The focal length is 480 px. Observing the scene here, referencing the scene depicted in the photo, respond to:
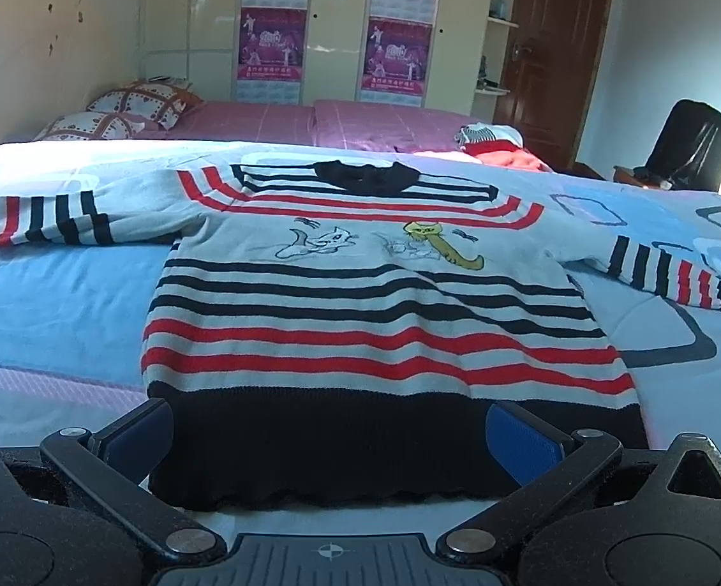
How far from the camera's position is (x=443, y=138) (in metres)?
1.868

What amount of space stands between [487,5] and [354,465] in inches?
120.48

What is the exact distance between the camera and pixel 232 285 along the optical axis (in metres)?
0.431

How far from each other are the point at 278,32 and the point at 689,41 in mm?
2651

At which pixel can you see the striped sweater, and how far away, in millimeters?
(369, 308), 429 millimeters

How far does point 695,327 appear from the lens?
480 millimetres

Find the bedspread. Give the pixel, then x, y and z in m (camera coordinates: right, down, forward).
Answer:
(11,332), at (-0.298, 0.034, 0.334)

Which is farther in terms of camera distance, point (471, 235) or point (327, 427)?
point (471, 235)

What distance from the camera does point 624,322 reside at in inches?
18.65

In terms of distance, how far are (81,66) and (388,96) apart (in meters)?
1.836

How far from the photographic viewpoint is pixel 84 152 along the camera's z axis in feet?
2.323

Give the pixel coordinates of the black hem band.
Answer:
(331, 448)

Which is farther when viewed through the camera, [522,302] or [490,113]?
[490,113]

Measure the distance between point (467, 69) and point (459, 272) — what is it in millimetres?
2744

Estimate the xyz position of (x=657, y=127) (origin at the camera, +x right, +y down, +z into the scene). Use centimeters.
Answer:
(208.5, -113.5, 274.8)

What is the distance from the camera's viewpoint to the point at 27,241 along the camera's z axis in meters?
0.452

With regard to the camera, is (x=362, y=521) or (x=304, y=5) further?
(x=304, y=5)

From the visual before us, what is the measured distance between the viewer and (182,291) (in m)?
0.407

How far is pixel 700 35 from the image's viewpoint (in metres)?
2.147

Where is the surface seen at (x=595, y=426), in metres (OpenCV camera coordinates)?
(0.182, 0.101, 0.330)
